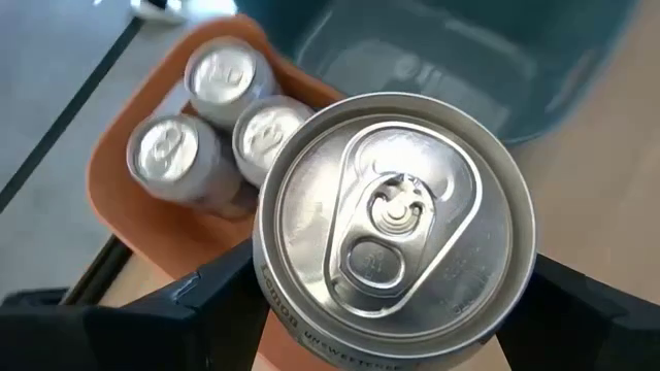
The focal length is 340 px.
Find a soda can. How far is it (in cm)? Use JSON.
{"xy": [182, 166], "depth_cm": 23.1}
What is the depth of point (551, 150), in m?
0.319
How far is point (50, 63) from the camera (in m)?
1.516
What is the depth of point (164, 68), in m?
0.260
